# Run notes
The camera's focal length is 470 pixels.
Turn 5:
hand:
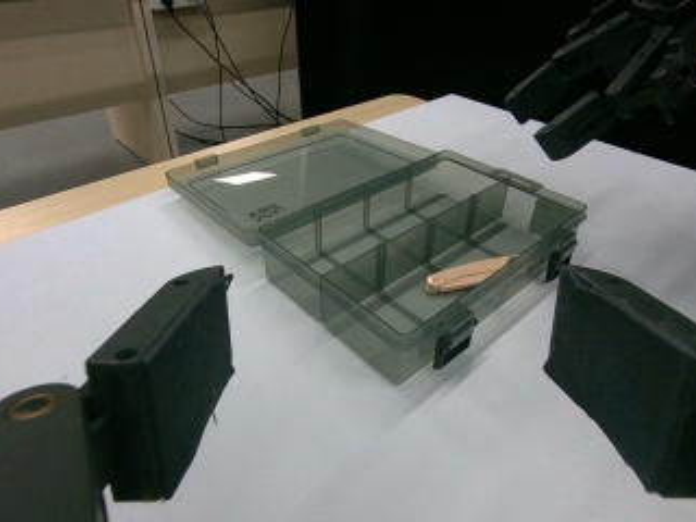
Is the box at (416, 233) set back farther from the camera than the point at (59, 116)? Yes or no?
No.
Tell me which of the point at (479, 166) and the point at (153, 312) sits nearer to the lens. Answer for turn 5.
That would be the point at (153, 312).
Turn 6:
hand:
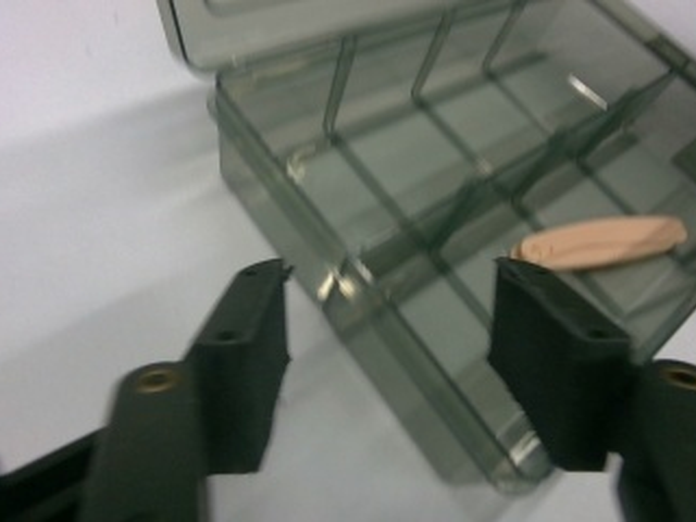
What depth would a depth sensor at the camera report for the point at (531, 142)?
Looks like 21.1 centimetres.
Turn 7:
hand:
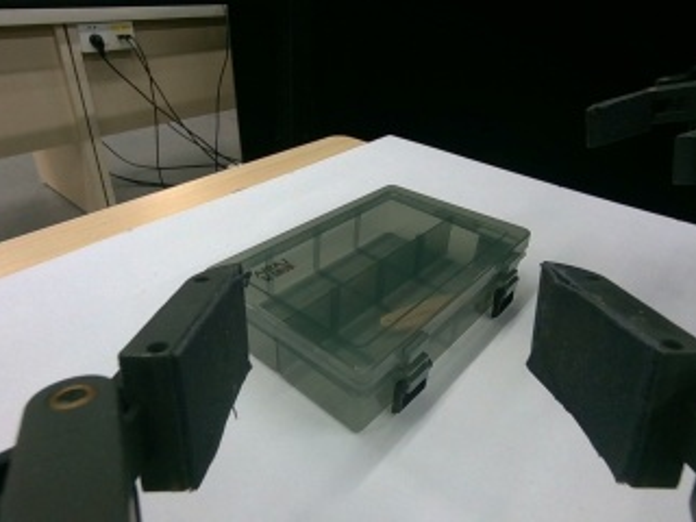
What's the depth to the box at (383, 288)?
It's roughly 33.0 centimetres from the lens.
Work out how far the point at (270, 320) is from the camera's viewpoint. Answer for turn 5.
It's about 29.4 centimetres away.
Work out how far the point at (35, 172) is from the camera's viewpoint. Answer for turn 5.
Maybe 173.0 centimetres.
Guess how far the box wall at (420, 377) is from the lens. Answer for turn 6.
Approximately 10.6 centimetres.
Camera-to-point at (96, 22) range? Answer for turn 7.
The camera is 134.8 centimetres from the point at (96, 22).
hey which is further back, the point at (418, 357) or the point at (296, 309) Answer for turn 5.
The point at (296, 309) is deeper.
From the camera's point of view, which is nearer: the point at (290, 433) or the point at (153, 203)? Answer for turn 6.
The point at (290, 433) is closer.
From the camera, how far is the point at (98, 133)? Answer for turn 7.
Looks like 145.1 centimetres.
